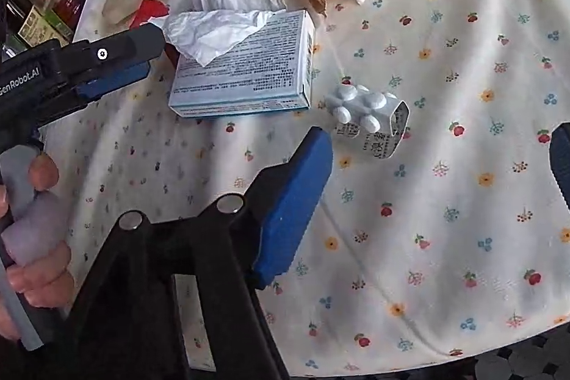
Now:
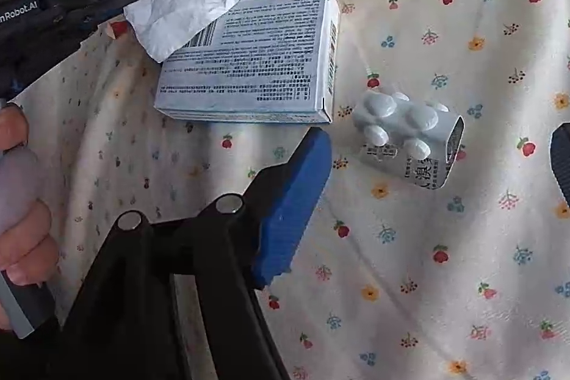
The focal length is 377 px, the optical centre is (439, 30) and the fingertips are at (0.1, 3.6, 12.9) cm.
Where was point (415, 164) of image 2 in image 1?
[371, 141]
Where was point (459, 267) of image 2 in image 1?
[401, 222]
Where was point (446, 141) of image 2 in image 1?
[390, 118]
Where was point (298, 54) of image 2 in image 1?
[284, 55]
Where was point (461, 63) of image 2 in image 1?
[413, 68]
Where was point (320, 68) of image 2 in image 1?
[300, 64]
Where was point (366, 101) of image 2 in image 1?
[336, 90]
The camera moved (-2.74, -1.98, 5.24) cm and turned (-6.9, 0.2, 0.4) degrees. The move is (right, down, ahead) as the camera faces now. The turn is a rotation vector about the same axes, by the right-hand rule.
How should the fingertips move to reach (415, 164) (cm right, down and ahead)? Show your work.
In image 1: (371, 141)
Lens distortion: small
With the camera's turn undone = (371, 141) rotated by (6.9, -0.2, -0.4) degrees = (372, 94)
Parallax in y = 94 - 164 = -70 px
Pixels from centre = 94 - 30 = 64 px
Depth = (focal length × move down - pixels from centre × move ahead) / parallax = (377 × (-1.98) - 64 × 5.24) / (-70) = (-746.46 - 335.36) / (-70) = -1081.82 / (-70) = 15.5 cm
Right of the camera ≈ -1.0 cm
Down from the camera ≈ 5.8 cm
Offset = (right, down, depth) - fingertips = (-1.0, 5.8, 15.5) - (0.1, 3.6, 12.9) = (-1.1, 2.2, 2.6) cm
Between the fingers? no
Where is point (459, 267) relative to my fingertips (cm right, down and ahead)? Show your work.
In image 1: (401, 222)
Lens distortion: too large to triangulate
Depth by eye ≈ 12.8 cm
Right of the camera ≈ 0.8 cm
Down from the camera ≈ 9.4 cm
Offset = (right, down, depth) - fingertips = (0.8, 9.4, 12.8) - (0.1, 3.6, 12.9) = (0.7, 5.8, -0.1) cm
Between the fingers? no
